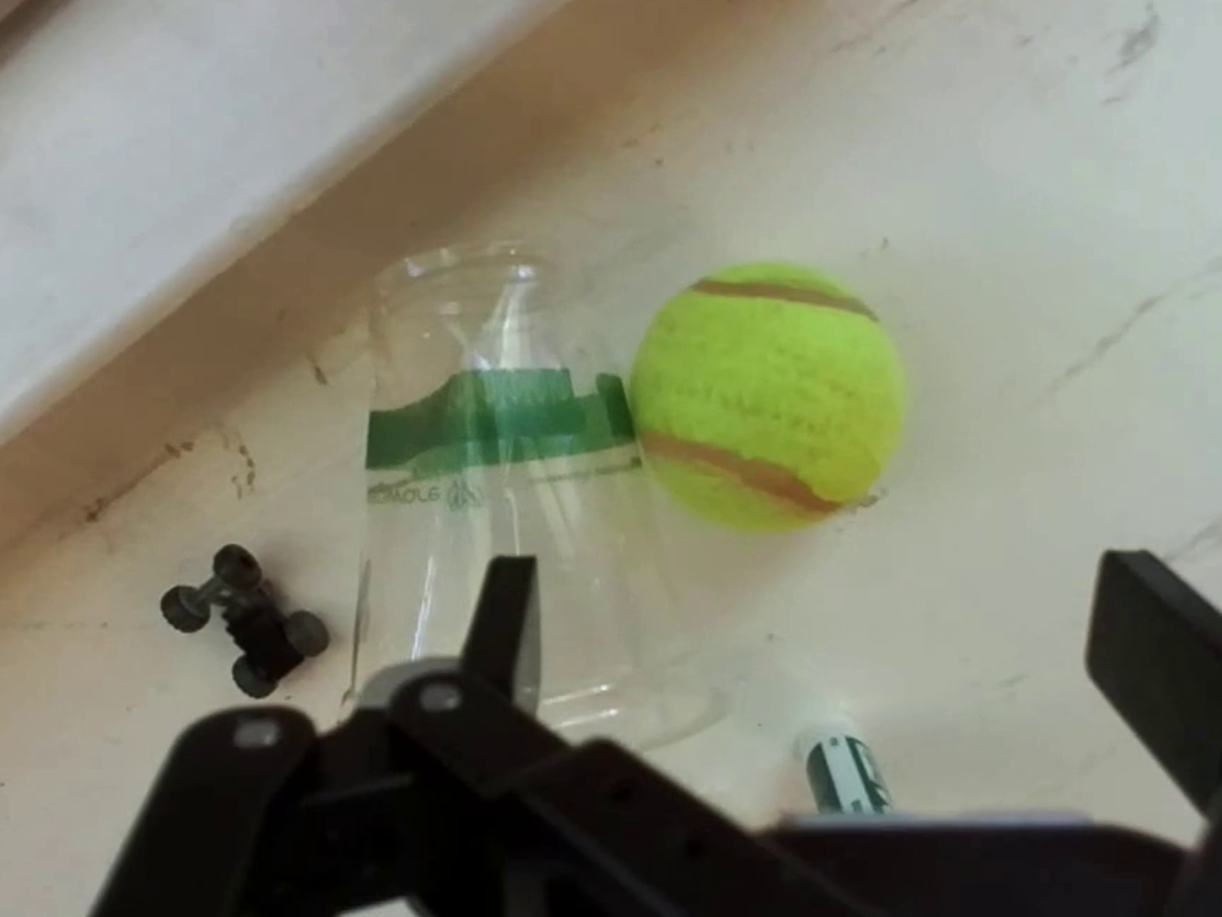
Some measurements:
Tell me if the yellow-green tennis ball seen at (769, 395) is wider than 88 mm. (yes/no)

No

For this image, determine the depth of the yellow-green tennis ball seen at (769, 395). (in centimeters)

21.0 cm

